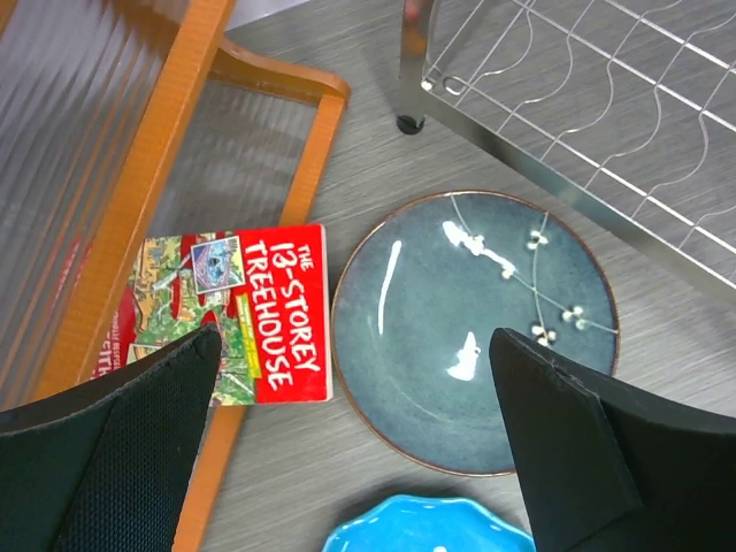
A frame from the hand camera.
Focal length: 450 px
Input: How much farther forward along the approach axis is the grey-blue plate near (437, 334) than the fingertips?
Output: about 11.2 cm
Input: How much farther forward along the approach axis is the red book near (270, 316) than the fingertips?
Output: about 10.8 cm
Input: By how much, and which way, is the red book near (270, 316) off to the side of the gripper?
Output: left: 6.7 cm
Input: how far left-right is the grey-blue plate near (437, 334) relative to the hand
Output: right: 5.8 cm
